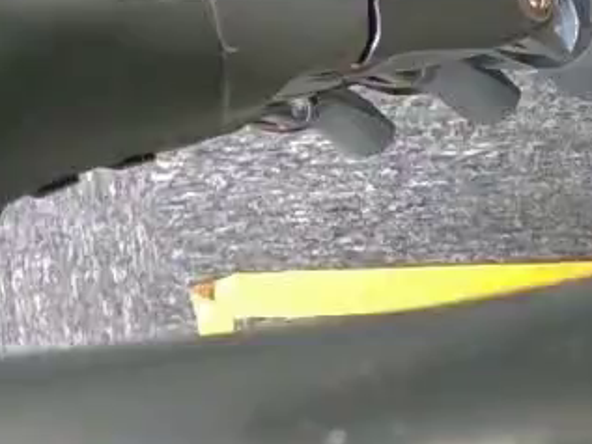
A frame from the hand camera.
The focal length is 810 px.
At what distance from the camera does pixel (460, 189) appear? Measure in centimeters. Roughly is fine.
Looks like 72 cm.
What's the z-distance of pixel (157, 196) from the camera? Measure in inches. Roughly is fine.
Approximately 36 in.
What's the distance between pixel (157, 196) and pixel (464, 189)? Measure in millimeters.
They're about 347 mm apart.
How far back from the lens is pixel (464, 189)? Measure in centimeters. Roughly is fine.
It's about 72 cm away.
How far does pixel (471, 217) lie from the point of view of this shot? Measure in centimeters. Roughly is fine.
Around 72 cm.
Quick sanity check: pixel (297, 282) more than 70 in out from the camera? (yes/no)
No
